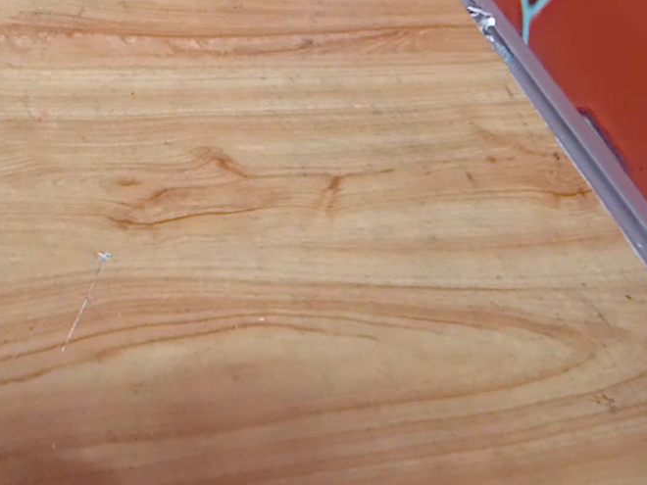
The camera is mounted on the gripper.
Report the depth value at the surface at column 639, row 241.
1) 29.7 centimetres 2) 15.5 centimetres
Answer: 1
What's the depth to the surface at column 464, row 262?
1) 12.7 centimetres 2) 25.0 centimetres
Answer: 2
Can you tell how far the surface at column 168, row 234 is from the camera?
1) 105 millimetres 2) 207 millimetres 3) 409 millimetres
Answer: 2
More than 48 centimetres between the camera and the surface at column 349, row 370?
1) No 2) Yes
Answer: 1
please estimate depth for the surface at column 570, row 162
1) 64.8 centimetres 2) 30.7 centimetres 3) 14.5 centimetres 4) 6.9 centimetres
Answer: 2
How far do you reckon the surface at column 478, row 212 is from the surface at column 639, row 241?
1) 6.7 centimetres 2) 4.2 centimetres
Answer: 1
